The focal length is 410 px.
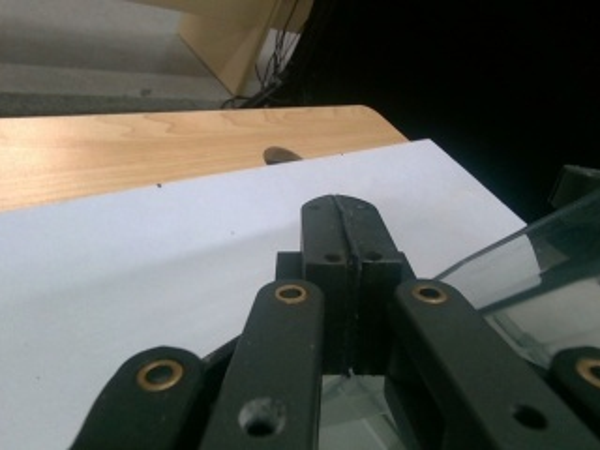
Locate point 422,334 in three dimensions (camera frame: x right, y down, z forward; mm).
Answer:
(19, 17, 63)

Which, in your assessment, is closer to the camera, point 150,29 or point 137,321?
point 137,321

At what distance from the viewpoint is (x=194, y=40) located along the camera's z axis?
191.7cm

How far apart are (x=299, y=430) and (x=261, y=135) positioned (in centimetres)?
37.0

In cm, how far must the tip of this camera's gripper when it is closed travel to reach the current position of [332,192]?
23.6

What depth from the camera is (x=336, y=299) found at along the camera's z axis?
84mm

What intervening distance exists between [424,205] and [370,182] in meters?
0.061

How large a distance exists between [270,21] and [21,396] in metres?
1.631

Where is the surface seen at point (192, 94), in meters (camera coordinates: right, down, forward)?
(-0.453, -0.549, 1.692)

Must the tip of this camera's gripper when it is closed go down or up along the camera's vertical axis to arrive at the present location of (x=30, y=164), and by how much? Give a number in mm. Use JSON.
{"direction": "up", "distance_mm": 45}

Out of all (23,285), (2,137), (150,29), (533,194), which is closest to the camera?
(23,285)

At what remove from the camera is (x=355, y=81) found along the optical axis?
3.960 feet

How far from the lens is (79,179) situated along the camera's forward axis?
0.854 feet

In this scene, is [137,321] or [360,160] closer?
[137,321]

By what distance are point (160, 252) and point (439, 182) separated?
1.079 feet

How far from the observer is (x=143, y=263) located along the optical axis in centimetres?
21.3

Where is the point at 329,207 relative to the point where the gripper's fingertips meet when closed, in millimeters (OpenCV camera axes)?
(0, -11, 4)

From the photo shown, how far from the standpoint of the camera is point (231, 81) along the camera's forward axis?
1.774 meters

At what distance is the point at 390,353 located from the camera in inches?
3.20

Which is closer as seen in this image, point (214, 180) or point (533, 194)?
point (214, 180)

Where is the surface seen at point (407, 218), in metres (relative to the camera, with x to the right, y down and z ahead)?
(0.097, -0.006, 0.367)

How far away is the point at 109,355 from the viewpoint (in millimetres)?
174

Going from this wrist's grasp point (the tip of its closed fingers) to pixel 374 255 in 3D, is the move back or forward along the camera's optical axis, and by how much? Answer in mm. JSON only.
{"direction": "back", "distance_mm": 27}

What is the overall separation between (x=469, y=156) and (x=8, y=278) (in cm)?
95.6

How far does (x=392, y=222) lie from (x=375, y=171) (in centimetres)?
7.1

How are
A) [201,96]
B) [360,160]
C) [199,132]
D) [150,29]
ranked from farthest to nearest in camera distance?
1. [150,29]
2. [201,96]
3. [360,160]
4. [199,132]

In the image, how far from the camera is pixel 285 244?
0.273 m
